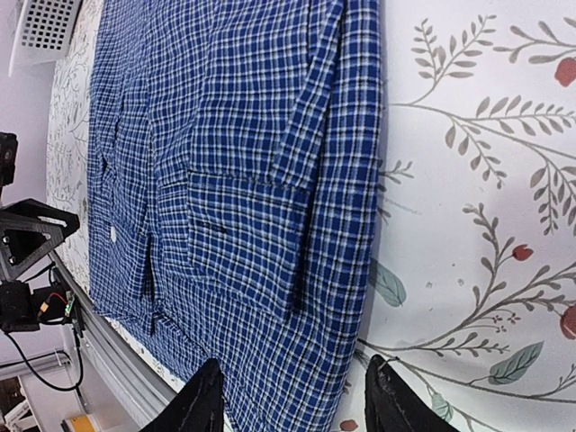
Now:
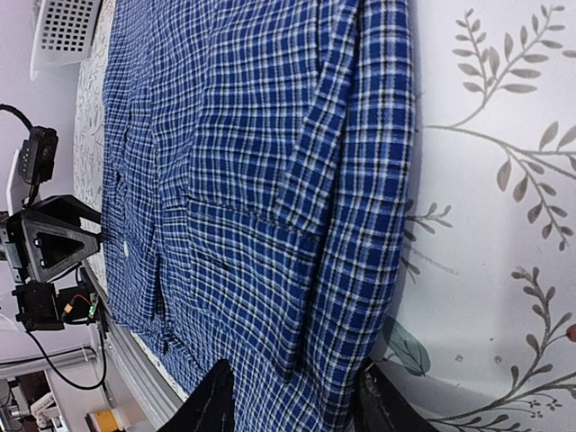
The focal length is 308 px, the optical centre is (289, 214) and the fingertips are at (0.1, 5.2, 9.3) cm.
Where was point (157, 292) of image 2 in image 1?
[147, 271]
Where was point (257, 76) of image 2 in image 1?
[255, 68]
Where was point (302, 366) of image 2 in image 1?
[300, 308]
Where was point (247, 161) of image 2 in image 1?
[246, 136]
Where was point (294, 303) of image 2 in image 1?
[291, 248]
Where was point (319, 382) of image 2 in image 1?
[321, 315]
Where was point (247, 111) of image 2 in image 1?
[245, 96]
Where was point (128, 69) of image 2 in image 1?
[116, 65]
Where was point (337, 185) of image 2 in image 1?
[323, 150]
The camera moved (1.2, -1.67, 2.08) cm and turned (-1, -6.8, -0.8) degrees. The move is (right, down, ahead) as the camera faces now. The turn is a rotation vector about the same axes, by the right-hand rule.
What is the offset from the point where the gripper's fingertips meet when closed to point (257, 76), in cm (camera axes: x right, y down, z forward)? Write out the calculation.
In image 1: (255, 68)
Lens distortion: significant, but it mostly cancels in the depth
With the camera's turn undone = (255, 68) rotated by (1, 6.8, 0.8) degrees = (294, 62)
Disparity in x = 294 - 257 = 37 px
Pixels from centre = 294 - 289 = 5 px
Depth = (focal length × move right - pixels from centre × move ahead) / disparity = (308 × 1.2 - 5 × 2.08) / 37 = (369.6 - 10.4) / 37 = 359.2 / 37 = 9.7 cm
Right of the camera ≈ -1.1 cm
Down from the camera ≈ -4.7 cm
Offset = (right, down, depth) - fingertips = (-1.1, -4.7, 9.7) - (0.1, 5.2, 9.3) = (-1.2, -9.9, 0.4) cm
Between the fingers? no
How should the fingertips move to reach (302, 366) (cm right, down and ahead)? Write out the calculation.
In image 1: (300, 308)
Lens distortion: too large to triangulate
Estimated depth ≈ 9.6 cm
Right of the camera ≈ 0.4 cm
Down from the camera ≈ 5.2 cm
Offset = (right, down, depth) - fingertips = (0.4, 5.2, 9.6) - (0.1, 5.2, 9.3) = (0.3, 0.0, 0.3) cm
Between the fingers? yes
